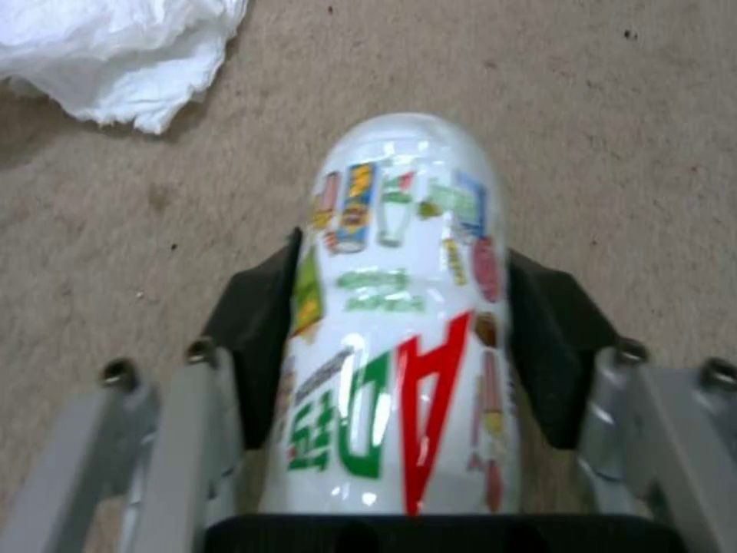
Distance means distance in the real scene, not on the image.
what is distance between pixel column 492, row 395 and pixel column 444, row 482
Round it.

About 2 centimetres

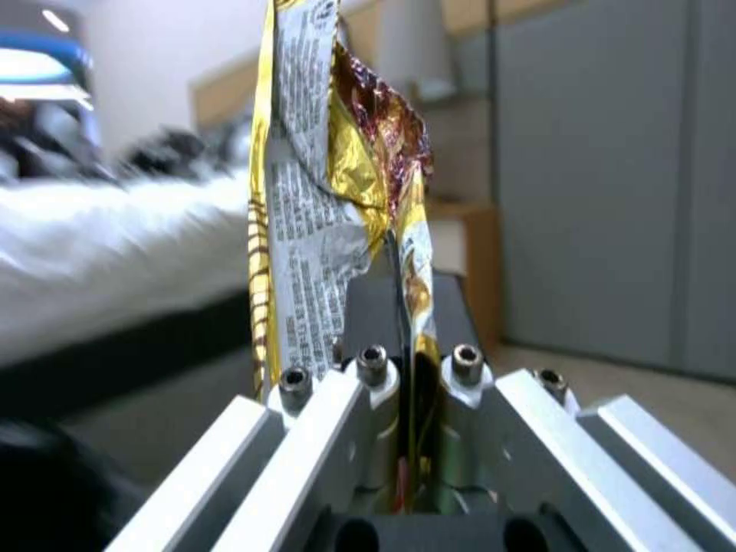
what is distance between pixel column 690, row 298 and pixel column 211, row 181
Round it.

About 140 centimetres

